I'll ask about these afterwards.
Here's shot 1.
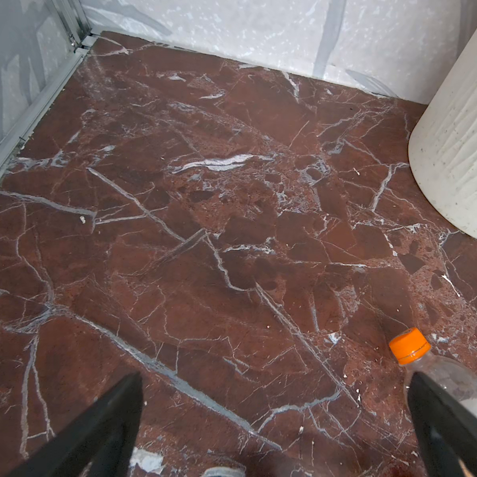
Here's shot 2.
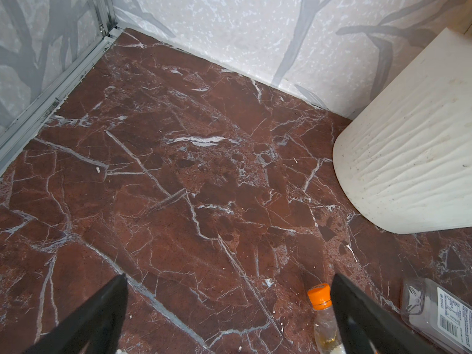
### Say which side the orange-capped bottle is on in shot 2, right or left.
Right

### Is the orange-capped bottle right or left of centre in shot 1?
Right

